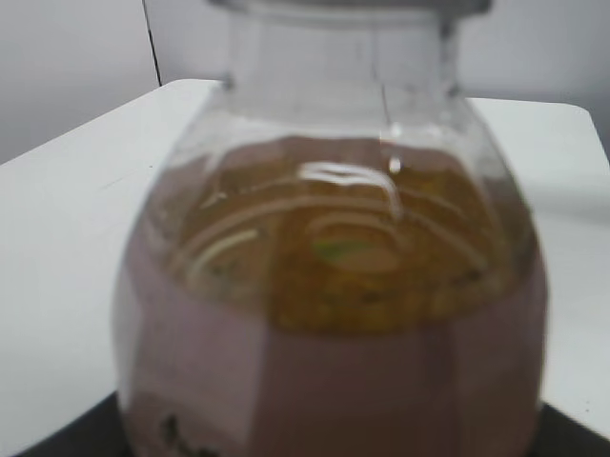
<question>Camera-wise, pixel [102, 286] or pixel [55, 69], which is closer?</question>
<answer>Pixel [102, 286]</answer>
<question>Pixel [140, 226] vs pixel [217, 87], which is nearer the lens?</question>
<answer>Pixel [140, 226]</answer>
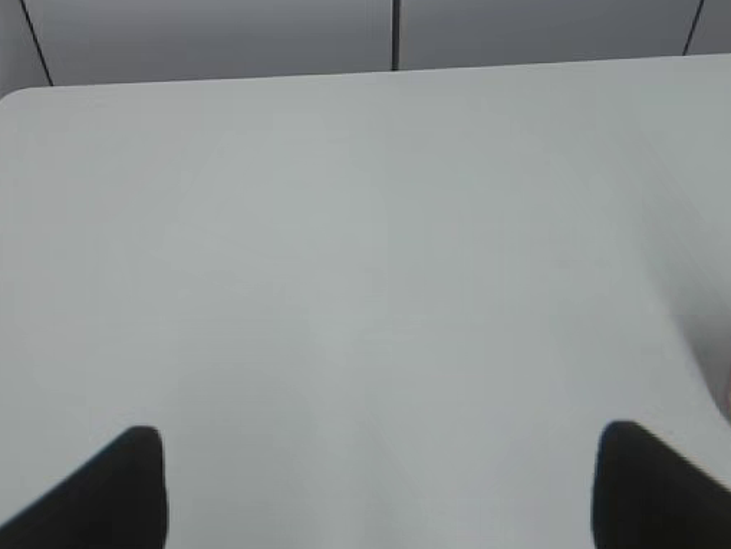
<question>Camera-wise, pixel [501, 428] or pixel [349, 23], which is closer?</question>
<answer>Pixel [501, 428]</answer>
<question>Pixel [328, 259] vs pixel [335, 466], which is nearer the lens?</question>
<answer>Pixel [335, 466]</answer>
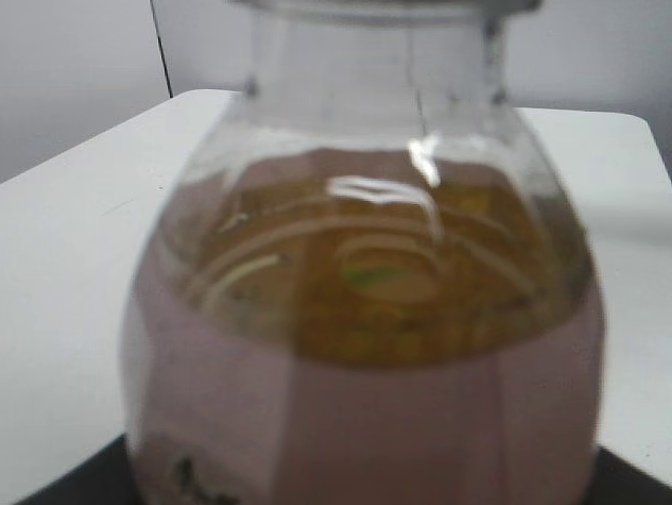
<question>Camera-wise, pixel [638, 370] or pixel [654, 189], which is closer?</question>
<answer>Pixel [638, 370]</answer>
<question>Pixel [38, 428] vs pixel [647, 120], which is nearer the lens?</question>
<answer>Pixel [38, 428]</answer>
